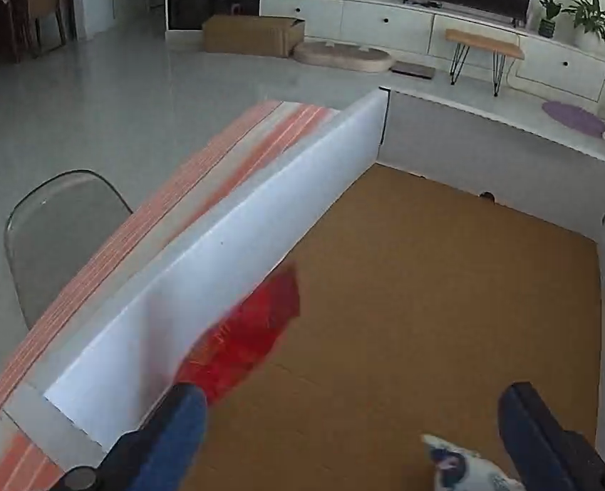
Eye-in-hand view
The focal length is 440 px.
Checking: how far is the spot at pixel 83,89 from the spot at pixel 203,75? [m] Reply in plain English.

That's roughly 0.77 m.

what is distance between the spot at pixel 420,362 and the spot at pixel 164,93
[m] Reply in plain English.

I'd say 2.27 m.

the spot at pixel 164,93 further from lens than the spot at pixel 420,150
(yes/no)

Yes

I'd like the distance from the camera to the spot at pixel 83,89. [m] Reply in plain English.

Depth: 2.33 m.

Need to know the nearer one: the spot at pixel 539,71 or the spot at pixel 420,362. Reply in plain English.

Going with the spot at pixel 420,362.

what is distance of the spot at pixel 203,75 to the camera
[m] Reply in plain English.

Approximately 2.39 m.

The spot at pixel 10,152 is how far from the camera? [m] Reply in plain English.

The depth is 1.78 m.

